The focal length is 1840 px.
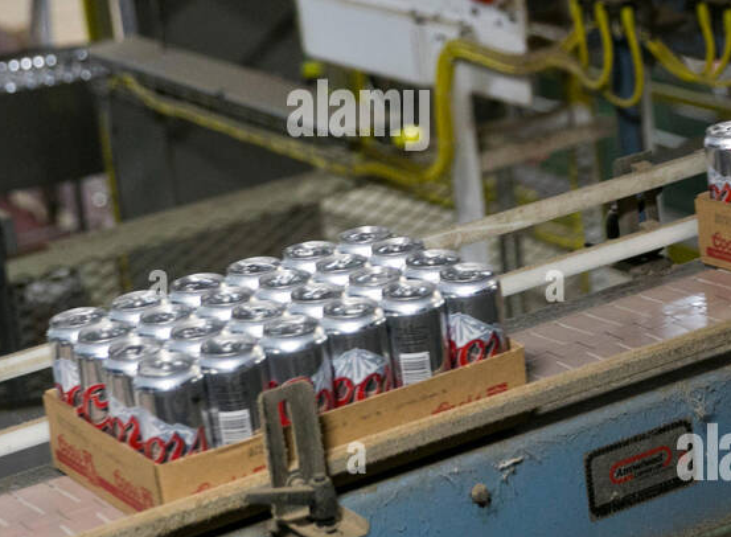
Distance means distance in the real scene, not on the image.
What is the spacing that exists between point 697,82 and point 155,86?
2727mm

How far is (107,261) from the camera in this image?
673 cm

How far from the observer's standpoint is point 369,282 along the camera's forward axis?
3026 mm

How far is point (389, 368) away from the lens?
2.89 metres

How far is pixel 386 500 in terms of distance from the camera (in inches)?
110

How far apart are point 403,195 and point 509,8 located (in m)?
1.30

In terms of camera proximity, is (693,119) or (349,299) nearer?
(349,299)

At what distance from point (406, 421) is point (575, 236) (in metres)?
4.32

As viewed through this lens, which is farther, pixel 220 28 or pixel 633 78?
pixel 220 28

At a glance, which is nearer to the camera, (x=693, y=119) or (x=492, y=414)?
(x=492, y=414)

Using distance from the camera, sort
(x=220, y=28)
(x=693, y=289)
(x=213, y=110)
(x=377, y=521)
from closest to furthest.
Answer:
(x=377, y=521), (x=693, y=289), (x=213, y=110), (x=220, y=28)

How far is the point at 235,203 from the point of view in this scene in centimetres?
703

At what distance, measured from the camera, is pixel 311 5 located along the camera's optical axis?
313 inches

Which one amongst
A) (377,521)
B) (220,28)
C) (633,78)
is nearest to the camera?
(377,521)

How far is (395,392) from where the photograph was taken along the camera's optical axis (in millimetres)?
2859

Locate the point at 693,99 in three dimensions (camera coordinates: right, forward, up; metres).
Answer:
(1.32, 7.39, 0.68)

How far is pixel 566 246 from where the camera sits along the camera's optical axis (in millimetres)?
6890

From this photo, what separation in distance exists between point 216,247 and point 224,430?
4.25m

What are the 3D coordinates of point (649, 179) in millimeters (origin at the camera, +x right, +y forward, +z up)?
(573, 3717, 180)

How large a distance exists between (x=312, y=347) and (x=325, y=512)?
0.26 m

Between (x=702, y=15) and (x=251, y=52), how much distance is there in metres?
4.32

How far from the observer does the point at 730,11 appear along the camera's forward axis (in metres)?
5.64

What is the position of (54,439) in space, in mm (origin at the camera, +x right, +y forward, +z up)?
(-513, 3063, -282)
